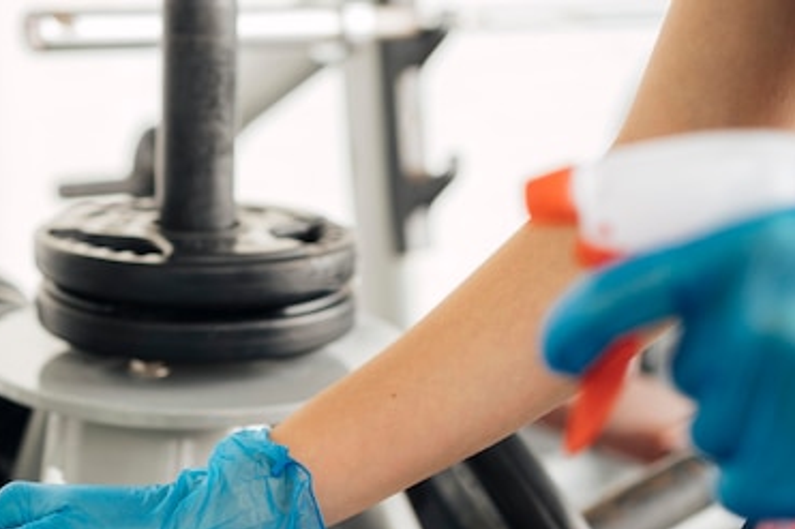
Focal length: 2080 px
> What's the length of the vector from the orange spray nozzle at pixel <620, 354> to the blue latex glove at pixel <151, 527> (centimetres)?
34 cm
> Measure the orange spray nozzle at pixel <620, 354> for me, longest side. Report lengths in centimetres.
10 cm
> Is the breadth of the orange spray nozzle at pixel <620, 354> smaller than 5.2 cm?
yes
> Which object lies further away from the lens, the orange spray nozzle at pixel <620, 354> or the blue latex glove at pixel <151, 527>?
the blue latex glove
